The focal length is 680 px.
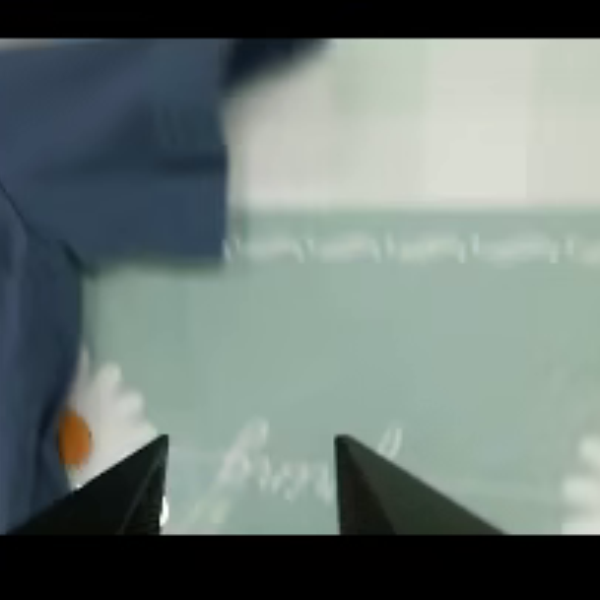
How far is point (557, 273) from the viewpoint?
292mm

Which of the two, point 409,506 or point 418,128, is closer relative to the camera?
point 409,506

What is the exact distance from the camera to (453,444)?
0.322 m

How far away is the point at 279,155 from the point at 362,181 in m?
0.040

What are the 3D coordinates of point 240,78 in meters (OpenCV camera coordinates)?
(-0.027, -0.100, 0.309)

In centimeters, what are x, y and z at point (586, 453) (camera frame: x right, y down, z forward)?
(12.5, 6.7, 30.6)

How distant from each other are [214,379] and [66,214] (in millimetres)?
117

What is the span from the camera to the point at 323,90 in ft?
0.991

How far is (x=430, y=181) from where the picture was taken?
0.979 feet

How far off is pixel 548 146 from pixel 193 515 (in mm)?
262

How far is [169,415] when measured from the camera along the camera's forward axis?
1.204 feet

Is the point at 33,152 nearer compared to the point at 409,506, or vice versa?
the point at 409,506

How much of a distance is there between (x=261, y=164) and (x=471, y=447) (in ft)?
0.539

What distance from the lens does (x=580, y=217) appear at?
28.5cm

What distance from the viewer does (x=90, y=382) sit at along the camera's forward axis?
377 millimetres

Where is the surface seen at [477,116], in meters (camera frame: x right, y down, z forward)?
(0.072, -0.075, 0.287)

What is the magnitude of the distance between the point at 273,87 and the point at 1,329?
202mm

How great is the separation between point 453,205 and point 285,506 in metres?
0.179

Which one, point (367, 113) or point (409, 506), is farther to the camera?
point (367, 113)

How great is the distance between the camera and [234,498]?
0.368 metres

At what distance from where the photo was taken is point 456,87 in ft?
0.941
